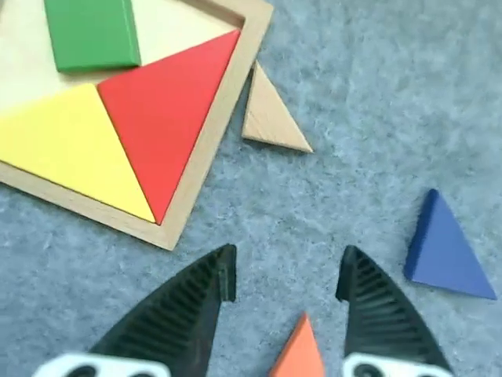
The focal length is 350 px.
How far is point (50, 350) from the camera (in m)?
0.179
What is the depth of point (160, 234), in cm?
16.6
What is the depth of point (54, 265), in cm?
17.4
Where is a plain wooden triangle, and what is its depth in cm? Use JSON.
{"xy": [270, 120], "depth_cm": 16.0}
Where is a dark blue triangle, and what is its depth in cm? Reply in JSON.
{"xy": [448, 251], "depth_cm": 17.4}
